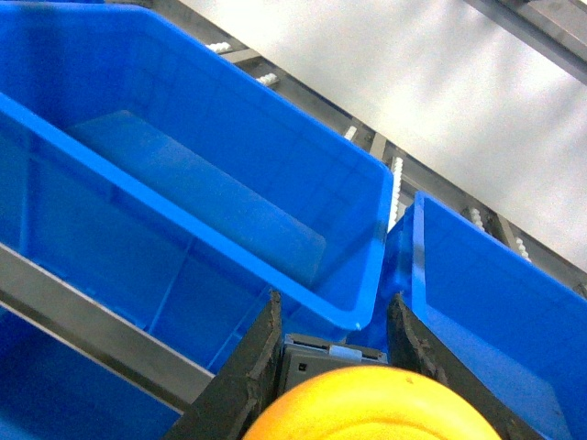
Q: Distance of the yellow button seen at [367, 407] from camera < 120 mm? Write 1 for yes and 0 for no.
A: 1
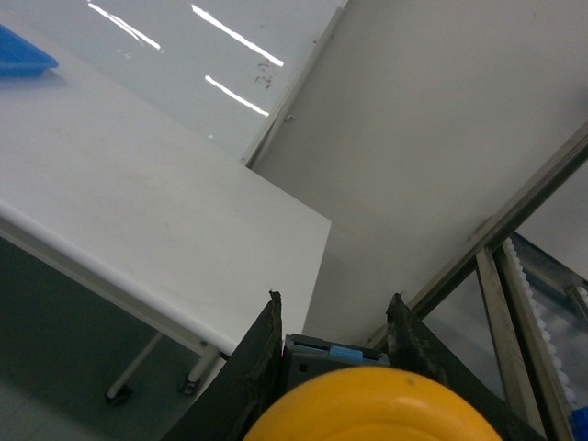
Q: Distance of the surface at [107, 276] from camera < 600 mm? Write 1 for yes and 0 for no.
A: 1
